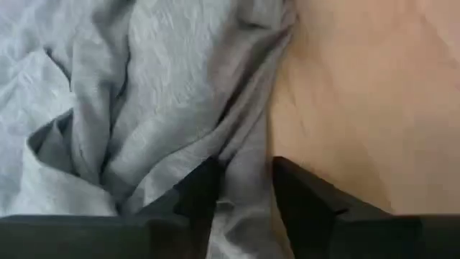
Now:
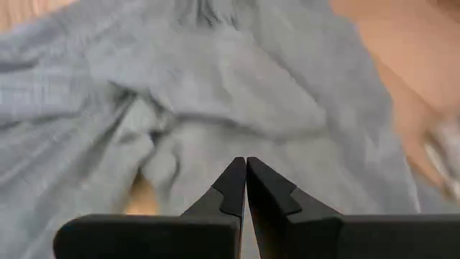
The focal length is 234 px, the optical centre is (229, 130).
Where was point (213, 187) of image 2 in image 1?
on the gripper
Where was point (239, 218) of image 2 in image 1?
on the gripper
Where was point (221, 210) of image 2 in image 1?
on the gripper
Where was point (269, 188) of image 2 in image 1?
on the gripper
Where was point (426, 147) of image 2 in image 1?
out of view
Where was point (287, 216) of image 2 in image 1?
on the gripper
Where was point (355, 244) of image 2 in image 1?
on the gripper
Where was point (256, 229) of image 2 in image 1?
on the gripper
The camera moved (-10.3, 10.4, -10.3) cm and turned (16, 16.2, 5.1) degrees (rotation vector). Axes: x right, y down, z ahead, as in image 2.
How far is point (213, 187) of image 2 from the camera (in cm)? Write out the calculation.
Same point in image 1: it moves with the camera, so can't triangulate
Depth by eye ≈ 7.4 cm
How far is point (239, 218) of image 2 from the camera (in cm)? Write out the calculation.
Same point in image 1: it moves with the camera, so can't triangulate
Depth by eye ≈ 5.8 cm
